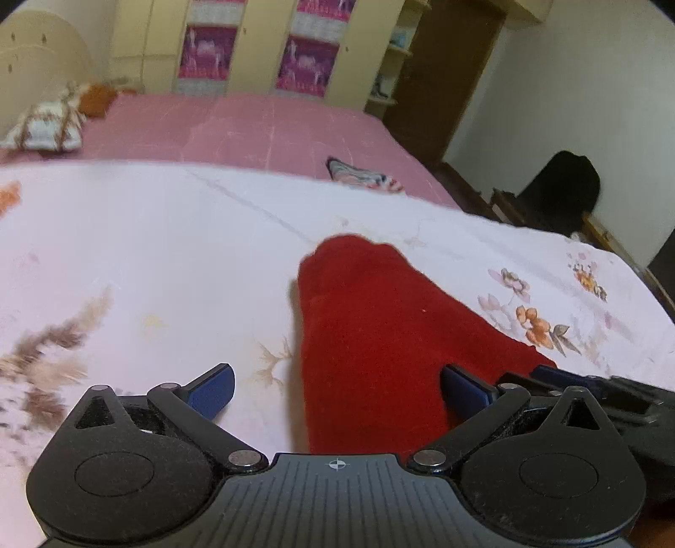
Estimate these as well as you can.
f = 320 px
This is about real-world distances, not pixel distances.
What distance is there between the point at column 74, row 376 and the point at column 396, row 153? 143 cm
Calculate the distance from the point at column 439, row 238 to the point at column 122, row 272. 32 cm
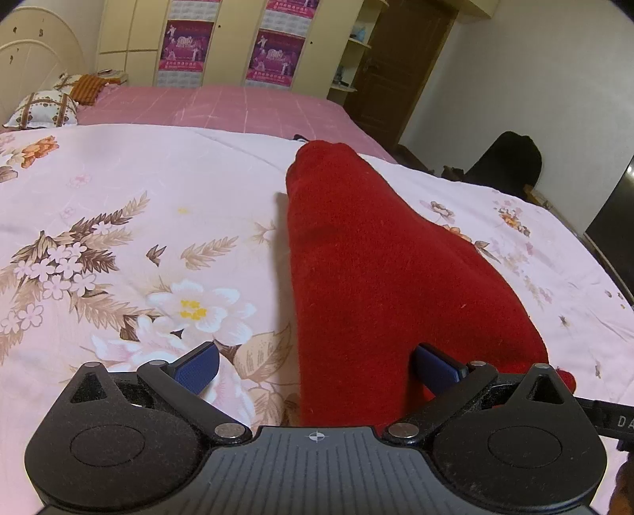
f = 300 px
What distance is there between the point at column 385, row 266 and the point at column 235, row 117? 121 cm
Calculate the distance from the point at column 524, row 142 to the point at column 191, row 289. 251 cm
